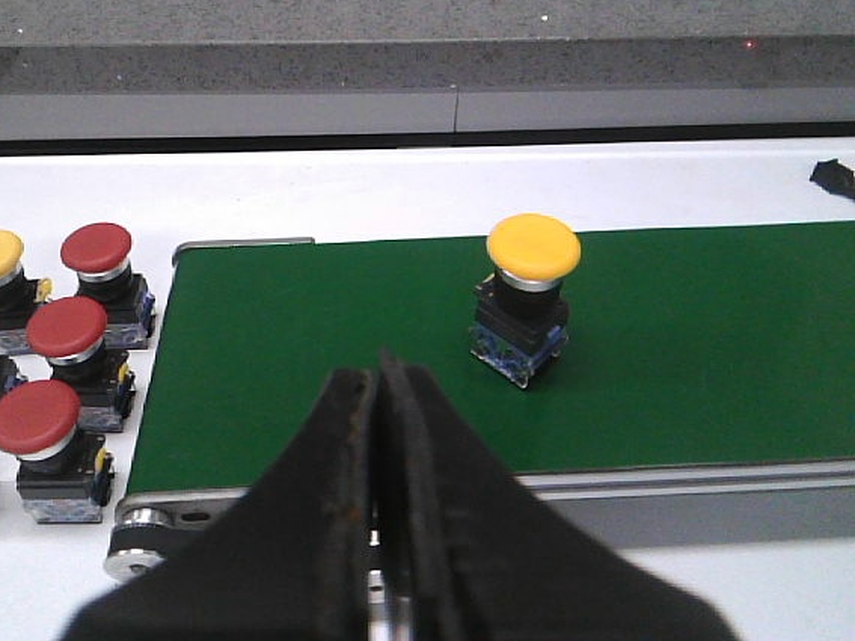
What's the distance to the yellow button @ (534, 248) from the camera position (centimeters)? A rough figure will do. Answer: About 30 centimetres.
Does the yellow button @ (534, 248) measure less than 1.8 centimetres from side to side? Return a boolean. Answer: False
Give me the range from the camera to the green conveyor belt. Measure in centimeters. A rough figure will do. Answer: About 36 centimetres.
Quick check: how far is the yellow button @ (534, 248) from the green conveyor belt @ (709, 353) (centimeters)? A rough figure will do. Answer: About 12 centimetres.
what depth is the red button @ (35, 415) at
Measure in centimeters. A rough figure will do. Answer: About 33 centimetres.
